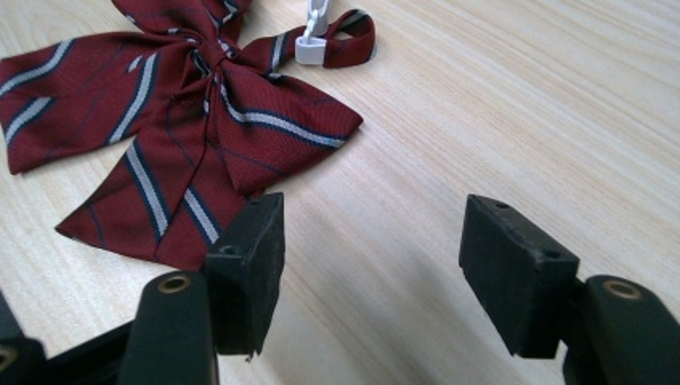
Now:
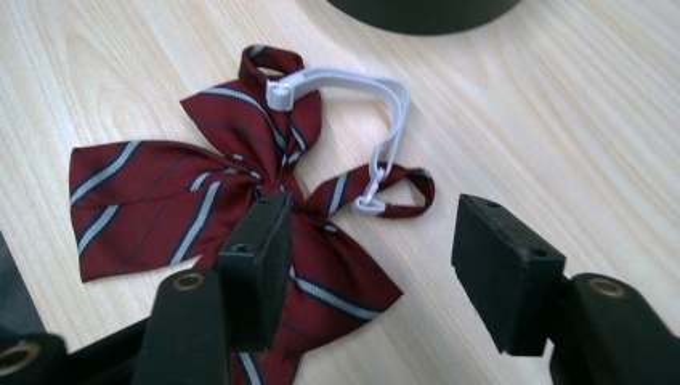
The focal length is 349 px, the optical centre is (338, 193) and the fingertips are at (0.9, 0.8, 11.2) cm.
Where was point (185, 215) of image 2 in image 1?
[125, 95]
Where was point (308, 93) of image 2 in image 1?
out of view
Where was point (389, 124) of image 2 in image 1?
out of view
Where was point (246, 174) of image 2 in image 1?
[182, 41]
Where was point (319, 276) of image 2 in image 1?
[271, 108]
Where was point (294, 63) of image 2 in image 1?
out of view
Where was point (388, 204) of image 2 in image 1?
[329, 38]
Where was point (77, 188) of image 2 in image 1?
[4, 83]
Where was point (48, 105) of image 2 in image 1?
out of view
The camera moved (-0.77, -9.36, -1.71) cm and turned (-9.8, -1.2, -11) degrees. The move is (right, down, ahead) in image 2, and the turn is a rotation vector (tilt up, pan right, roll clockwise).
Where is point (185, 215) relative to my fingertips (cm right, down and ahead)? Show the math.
Same point in image 1: (125, 95)
Lens distortion: small
With the camera's turn undone = (125, 95) rotated by (9.8, 1.2, 11) degrees = (149, -13)
Disparity in y = -13 - 215 = -228 px
Pixels from centre = -13 - 193 = -206 px
Depth = (focal length × move down - pixels from centre × move ahead) / disparity = (349 × (-9.36) - (-206) × (-1.71)) / (-228) = (-3266.64 - 352.26) / (-228) = -3618.9 / (-228) = 15.9 cm
Right of the camera = (x - centre x) × depth / focal length = (185 - 338) × 15.9 / 349 = -7.0 cm
Down from the camera = (y - centre y) × depth / focal length = (215 - 193) × 15.9 / 349 = 1.0 cm
Offset = (right, down, depth) - fingertips = (-7.0, 1.0, 15.9) - (0.9, 0.8, 11.2) = (-7.9, 0.2, 4.7) cm
If I closed now, would that point be between the fingertips? no
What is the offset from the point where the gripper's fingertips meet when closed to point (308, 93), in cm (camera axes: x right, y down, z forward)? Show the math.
Same point in image 1: out of view, so can't triangulate
Depth by eye ≈ 16.6 cm
Right of the camera = (x - centre x) × depth / focal length = (308 - 338) × 16.6 / 349 = -1.4 cm
Down from the camera = (y - centre y) × depth / focal length = (93 - 193) × 16.6 / 349 = -4.8 cm
Offset = (right, down, depth) - fingertips = (-1.4, -4.8, 16.6) - (0.9, 0.8, 11.2) = (-2.3, -5.6, 5.4) cm
If I closed now, would that point be between the fingertips? no
